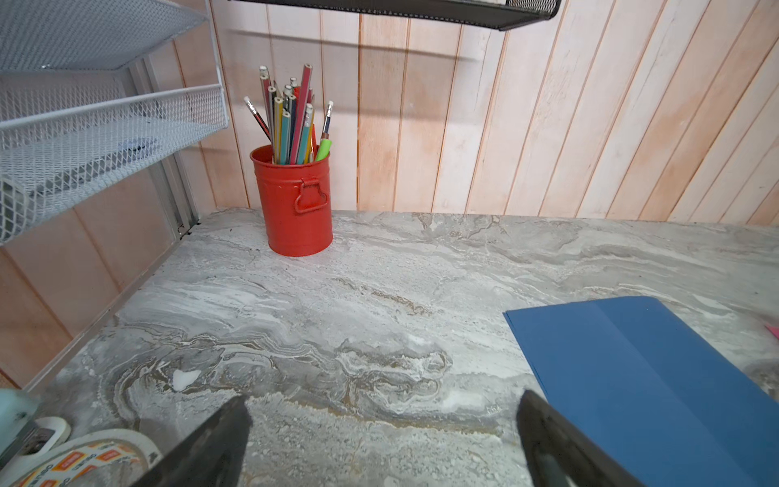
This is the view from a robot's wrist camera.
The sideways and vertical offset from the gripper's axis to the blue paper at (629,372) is 22 centimeters right and 12 centimeters down.
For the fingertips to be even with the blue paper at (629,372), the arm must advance 11 centimeters.
